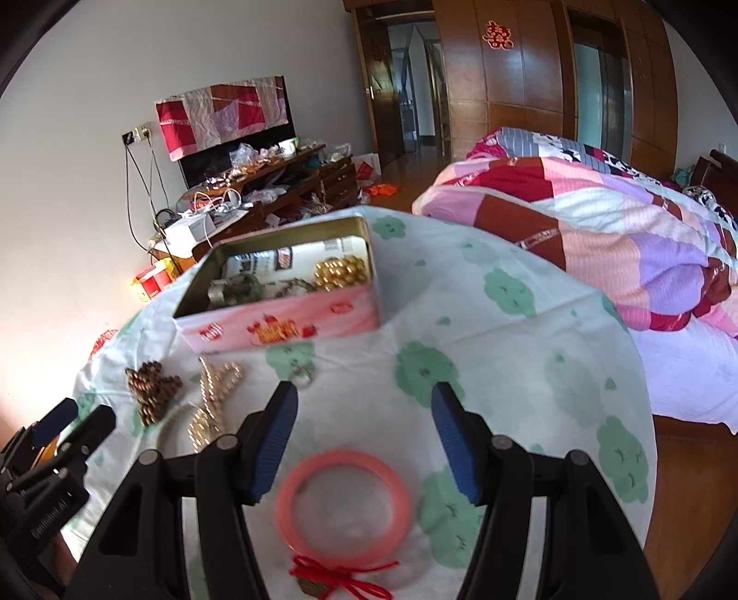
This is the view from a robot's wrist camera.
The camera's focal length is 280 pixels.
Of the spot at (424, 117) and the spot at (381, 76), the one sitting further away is the spot at (424, 117).
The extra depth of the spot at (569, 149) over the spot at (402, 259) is 46.7 cm.
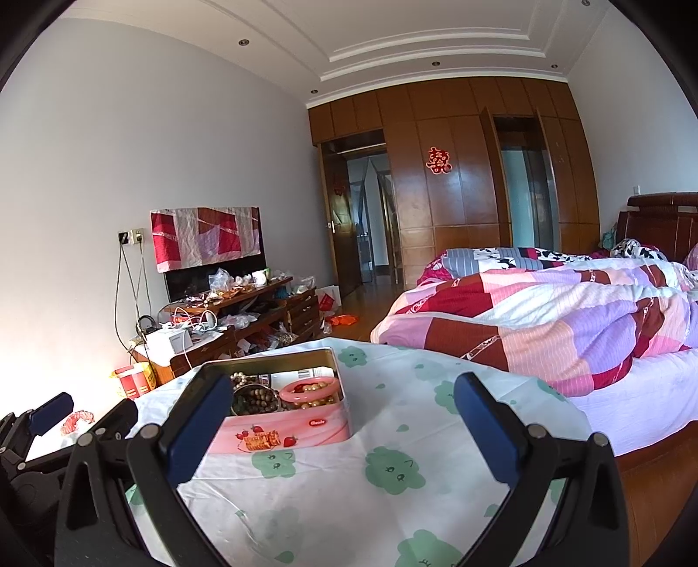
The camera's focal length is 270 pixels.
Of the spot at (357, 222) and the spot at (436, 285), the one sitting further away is the spot at (357, 222).
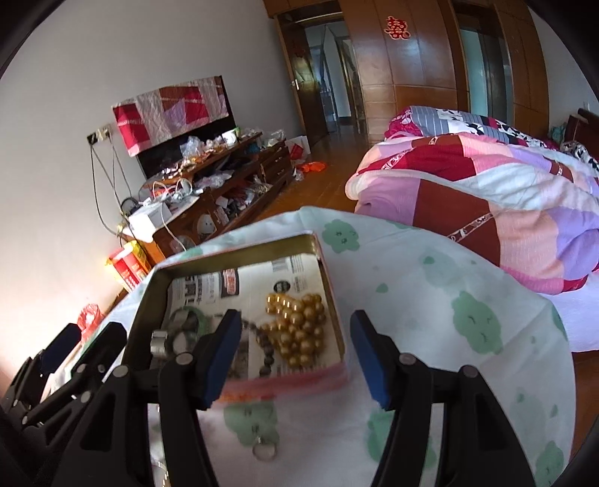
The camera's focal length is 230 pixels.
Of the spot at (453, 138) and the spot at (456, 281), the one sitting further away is the spot at (453, 138).
